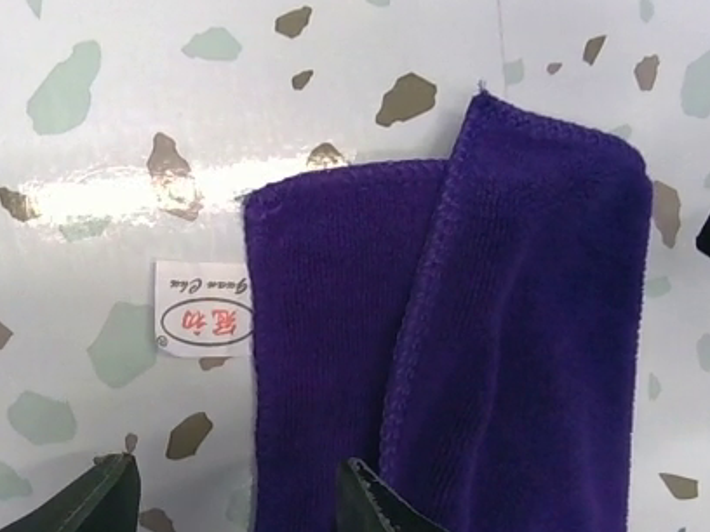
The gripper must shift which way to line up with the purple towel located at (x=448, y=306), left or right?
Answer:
right
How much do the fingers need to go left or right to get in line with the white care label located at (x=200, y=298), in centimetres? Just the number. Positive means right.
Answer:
-0.9
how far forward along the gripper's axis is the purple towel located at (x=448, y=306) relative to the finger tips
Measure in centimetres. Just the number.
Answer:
3.7
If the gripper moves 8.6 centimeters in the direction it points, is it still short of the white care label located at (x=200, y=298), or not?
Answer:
No
